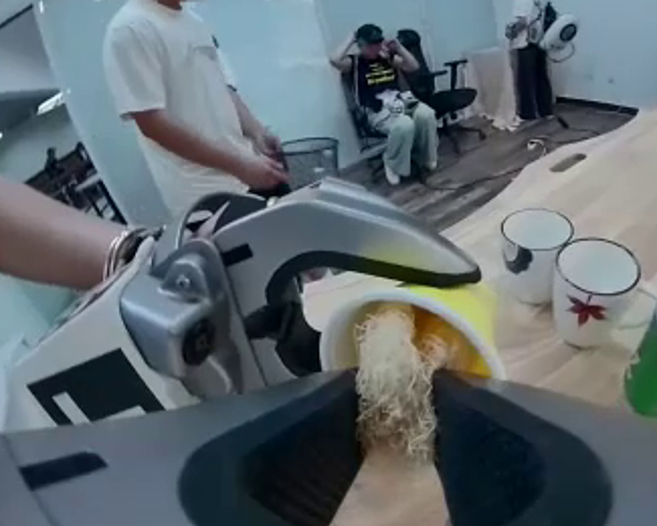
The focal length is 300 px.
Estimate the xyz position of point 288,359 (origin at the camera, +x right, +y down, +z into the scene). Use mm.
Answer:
(-20, 45, 147)

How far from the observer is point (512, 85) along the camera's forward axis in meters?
2.30

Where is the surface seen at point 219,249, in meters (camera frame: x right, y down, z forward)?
(-0.044, -0.005, 0.126)

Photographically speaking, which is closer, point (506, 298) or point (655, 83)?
point (506, 298)

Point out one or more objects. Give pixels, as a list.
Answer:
- cup (433,310)

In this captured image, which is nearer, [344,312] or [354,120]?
[344,312]

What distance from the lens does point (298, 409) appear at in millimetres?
84

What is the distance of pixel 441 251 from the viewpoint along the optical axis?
0.12 meters

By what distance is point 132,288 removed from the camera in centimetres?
11.8

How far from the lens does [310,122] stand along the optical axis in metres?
2.64

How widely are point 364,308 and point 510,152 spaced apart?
2.62 metres

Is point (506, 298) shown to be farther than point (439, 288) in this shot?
Yes

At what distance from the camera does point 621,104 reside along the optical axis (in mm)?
1800

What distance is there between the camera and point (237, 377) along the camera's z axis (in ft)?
0.46

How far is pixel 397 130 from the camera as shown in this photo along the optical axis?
75.34 inches

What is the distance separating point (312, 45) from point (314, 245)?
2907mm

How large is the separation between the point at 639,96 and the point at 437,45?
6.853 feet

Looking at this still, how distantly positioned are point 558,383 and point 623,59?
332.6 centimetres
